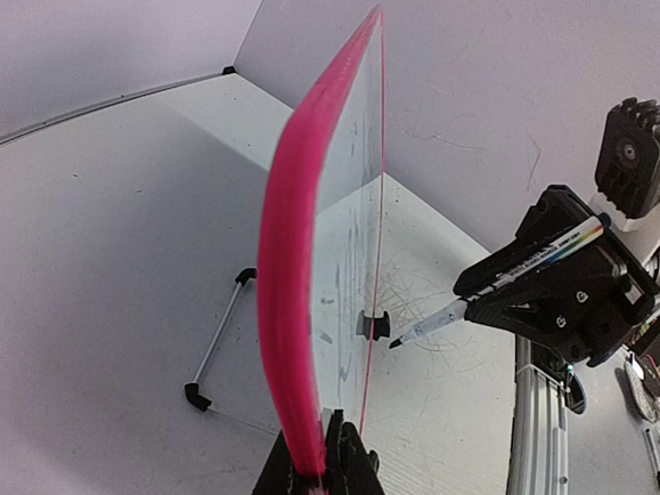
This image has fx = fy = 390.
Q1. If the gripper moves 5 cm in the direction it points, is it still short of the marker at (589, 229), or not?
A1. Yes

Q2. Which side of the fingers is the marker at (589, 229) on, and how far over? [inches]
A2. Right by 5.5 in

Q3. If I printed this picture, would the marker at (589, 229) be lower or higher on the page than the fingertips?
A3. Higher

